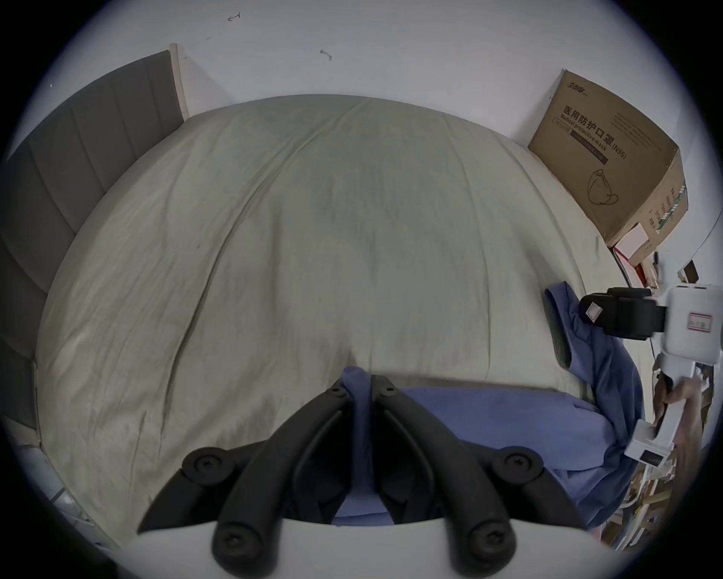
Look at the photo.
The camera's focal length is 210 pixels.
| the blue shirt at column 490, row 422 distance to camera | 133 millimetres |
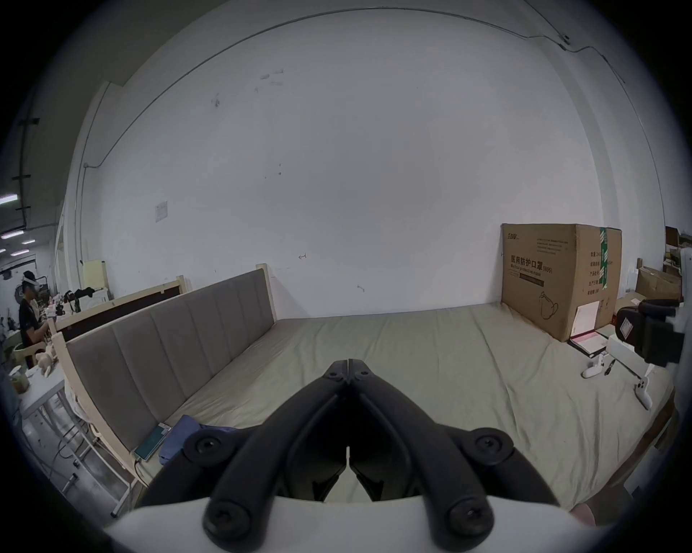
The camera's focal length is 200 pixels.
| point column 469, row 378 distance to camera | 530 millimetres |
